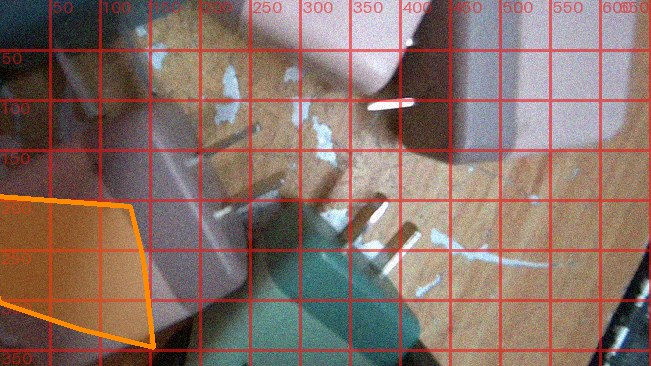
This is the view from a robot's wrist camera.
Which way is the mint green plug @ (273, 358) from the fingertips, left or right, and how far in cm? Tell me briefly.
Close to 0.4 cm to the left.
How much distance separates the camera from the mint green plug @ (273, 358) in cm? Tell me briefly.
Close to 7.2 cm.
